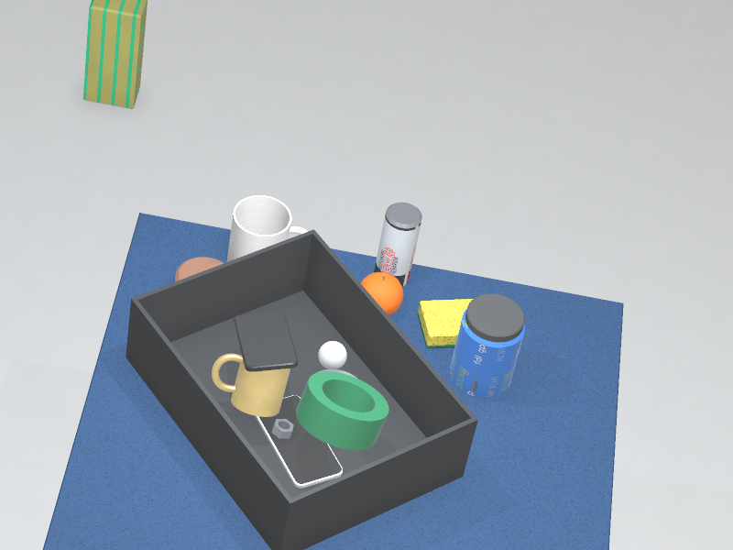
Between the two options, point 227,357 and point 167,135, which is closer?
point 227,357

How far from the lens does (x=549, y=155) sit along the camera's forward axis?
15.389 feet

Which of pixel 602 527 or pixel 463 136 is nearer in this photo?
pixel 602 527

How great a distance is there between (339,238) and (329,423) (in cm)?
151.6

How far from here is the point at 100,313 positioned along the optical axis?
4201 mm

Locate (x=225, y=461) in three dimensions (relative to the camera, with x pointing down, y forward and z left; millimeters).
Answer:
(247, 2952, 186)

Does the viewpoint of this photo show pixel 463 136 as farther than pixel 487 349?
Yes

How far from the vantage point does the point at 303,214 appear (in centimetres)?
446.5

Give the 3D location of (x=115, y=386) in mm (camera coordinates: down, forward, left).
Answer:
(154, 3083, 346)

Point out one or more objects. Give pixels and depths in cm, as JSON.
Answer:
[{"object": "phone", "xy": [265, 341], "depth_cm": 302.9}, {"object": "mug", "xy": [253, 388], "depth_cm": 301.9}]

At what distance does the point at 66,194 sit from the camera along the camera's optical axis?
4.410 meters

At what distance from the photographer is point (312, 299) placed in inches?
127.55

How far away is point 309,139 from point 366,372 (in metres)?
1.523

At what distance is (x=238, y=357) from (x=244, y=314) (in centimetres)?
8.9

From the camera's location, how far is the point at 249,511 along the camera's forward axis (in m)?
2.941

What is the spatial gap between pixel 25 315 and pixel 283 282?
1.091 m

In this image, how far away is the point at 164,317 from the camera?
3101mm

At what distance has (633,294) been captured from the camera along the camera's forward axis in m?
4.434
